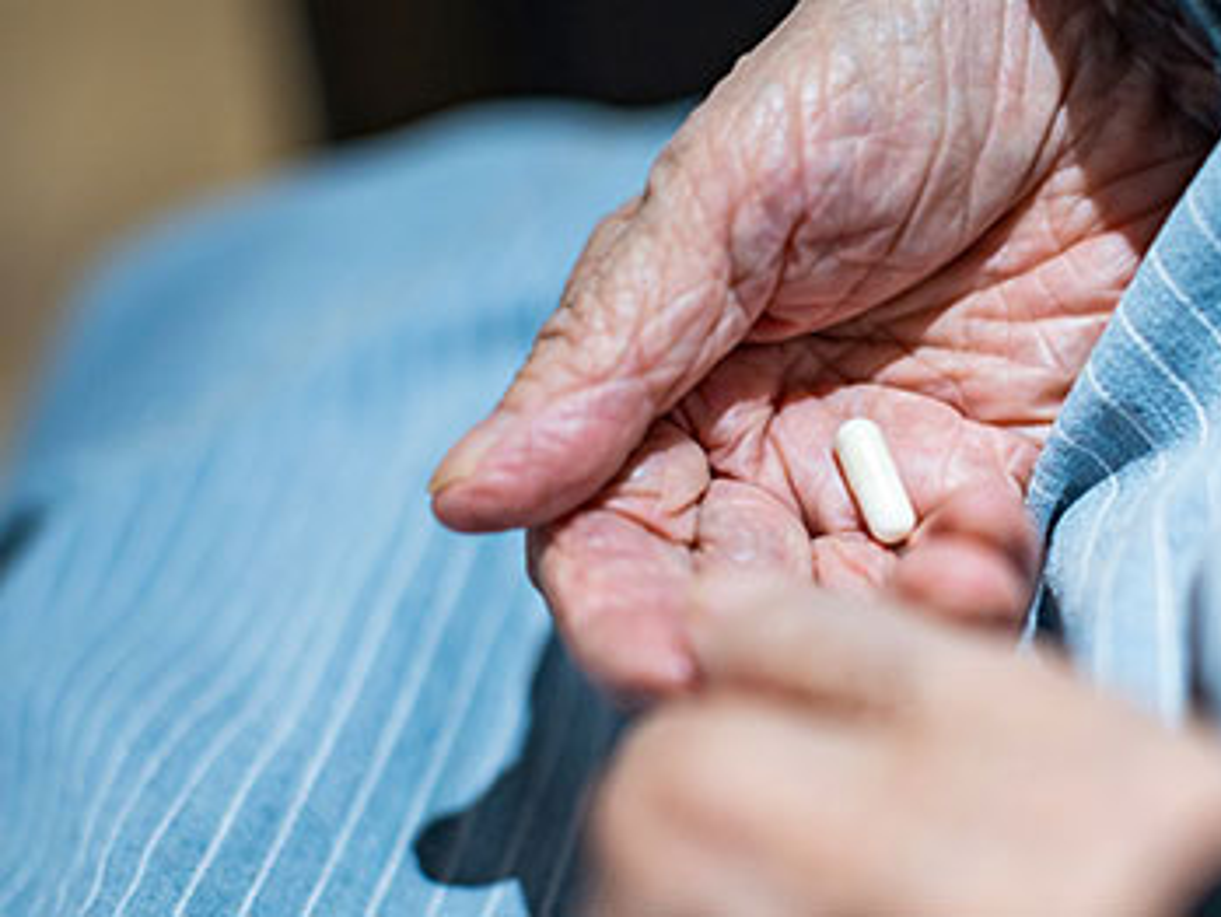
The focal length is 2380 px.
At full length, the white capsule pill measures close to 0.7 in.
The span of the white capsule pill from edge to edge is 0.3 in.
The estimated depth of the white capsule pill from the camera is 13.0 in.
